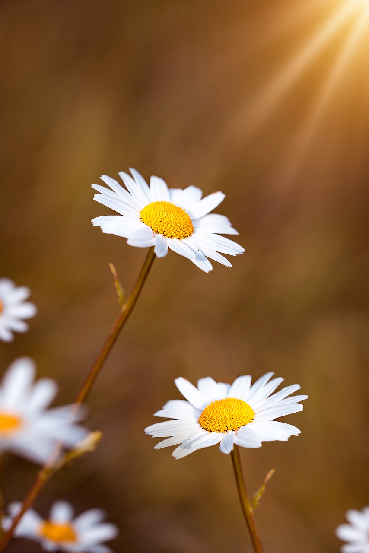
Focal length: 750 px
The flower stem at pixel (117,328) closer than 9.3 centimetres to the lens? Write 1 for yes and 0 for no.
0
Determine the additional camera distance of the spot at pixel (169,218) over the white petal at pixel (172,428). (in cm)
3.2 centimetres
Camera distance of the yellow disc floret at pixel (226,415) (cm)?
21.3 centimetres
Tell me how far into the scene the white daisy flower at pixel (227,414) sits, measured from the camera. (in cm)
21.4 centimetres
how far apart the yellow disc floret at pixel (226,415) and the flower stem at pixel (117,328)
(in cm)
4.0 centimetres
How far is the spot at pixel (49,435) from me, looking through this camera (cm)?
23.8 centimetres
What distance separates the spot at pixel (228,427) from the camera (cm)?
21.0 centimetres
